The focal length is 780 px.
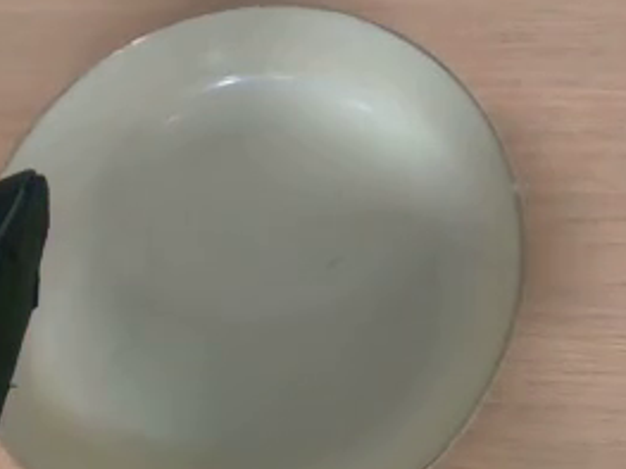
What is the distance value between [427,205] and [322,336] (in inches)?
1.81

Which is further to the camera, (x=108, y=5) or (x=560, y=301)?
(x=108, y=5)

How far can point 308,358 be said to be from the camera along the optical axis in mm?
214

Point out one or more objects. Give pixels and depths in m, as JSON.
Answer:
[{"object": "plate", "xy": [260, 267], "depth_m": 0.228}]

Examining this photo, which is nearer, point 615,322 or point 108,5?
point 615,322

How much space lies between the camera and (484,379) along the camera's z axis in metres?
0.190

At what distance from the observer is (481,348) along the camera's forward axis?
0.195 m

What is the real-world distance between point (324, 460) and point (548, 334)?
6.5 centimetres

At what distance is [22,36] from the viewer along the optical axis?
0.287 metres

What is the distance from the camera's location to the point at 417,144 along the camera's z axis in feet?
0.728

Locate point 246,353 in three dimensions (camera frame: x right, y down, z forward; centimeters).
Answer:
(-1.9, 3.3, 21.9)

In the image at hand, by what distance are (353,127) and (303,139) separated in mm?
16

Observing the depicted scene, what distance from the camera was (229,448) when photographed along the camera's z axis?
0.205 meters

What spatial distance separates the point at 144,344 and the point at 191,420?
27 millimetres

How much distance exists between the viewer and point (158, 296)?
0.752ft

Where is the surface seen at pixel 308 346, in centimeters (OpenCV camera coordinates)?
(-0.1, 3.1, 21.6)

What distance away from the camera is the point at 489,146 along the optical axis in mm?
209
